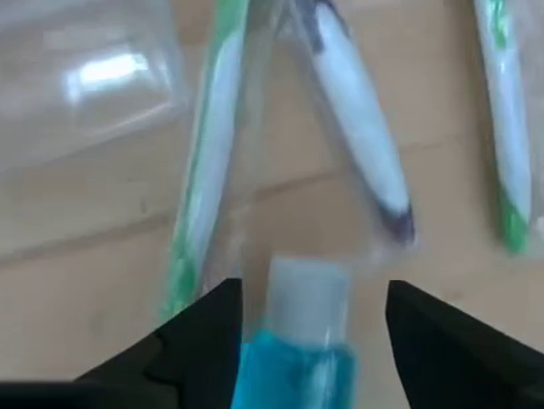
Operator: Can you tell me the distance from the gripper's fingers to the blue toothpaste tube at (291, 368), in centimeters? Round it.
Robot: 2
